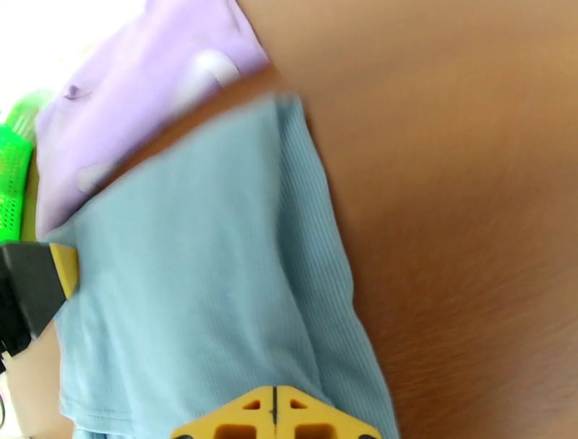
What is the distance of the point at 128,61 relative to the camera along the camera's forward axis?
0.527 ft

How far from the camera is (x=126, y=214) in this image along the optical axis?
5.93 inches

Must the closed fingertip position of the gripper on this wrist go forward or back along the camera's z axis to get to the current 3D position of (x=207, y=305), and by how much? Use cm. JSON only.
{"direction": "forward", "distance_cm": 2.9}

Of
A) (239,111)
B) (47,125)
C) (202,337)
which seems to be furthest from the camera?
(47,125)

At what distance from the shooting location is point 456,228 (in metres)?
0.10

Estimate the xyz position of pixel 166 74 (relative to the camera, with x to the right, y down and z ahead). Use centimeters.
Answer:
(-6.2, -9.0, 13.8)

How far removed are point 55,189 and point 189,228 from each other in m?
0.14

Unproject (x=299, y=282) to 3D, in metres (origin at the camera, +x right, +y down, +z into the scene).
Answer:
(0.007, 0.016, 0.112)

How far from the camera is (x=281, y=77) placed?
5.46 inches

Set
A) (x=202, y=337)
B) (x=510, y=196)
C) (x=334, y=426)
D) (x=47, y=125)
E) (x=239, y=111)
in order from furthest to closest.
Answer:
(x=47, y=125), (x=239, y=111), (x=202, y=337), (x=510, y=196), (x=334, y=426)

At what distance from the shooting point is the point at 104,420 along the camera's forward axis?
147 mm

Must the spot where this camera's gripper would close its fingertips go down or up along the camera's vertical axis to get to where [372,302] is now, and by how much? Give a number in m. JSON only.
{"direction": "up", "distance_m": 0.026}

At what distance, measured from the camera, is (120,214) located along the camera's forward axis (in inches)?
6.04

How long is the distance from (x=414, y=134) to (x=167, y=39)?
0.500 feet

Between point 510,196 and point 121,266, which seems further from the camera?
point 121,266

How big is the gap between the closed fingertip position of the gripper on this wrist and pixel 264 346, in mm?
20

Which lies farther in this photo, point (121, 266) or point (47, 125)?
point (47, 125)

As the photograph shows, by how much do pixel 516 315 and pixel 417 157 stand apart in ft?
0.23

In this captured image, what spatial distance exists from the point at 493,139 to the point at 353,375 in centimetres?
10.6

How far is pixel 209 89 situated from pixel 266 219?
0.273 feet

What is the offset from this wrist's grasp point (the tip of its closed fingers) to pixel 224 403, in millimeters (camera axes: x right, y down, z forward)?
(-24, 16, 16)

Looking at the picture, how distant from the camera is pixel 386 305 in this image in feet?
0.34

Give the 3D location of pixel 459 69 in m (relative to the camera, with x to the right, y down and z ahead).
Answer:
(0.080, -0.076, 0.100)

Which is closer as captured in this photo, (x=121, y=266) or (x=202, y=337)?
(x=202, y=337)

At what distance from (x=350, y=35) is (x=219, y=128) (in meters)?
0.09

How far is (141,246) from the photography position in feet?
0.47

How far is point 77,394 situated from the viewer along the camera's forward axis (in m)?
0.16
